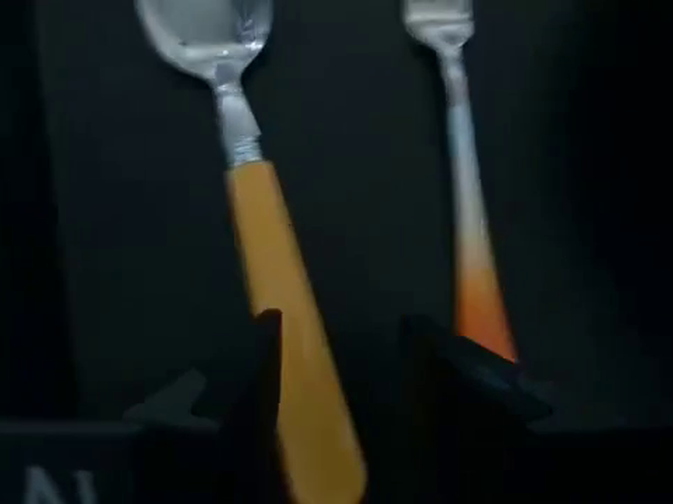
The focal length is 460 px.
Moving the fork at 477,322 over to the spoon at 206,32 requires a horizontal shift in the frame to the left.
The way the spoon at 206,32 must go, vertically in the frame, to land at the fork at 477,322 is down.
